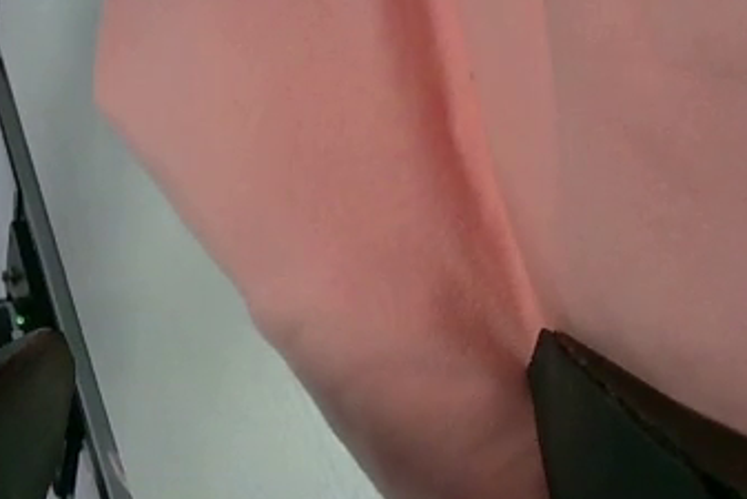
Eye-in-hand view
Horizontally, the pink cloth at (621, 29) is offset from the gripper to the right.
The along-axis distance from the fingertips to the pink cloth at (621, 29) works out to 2.8 centimeters.
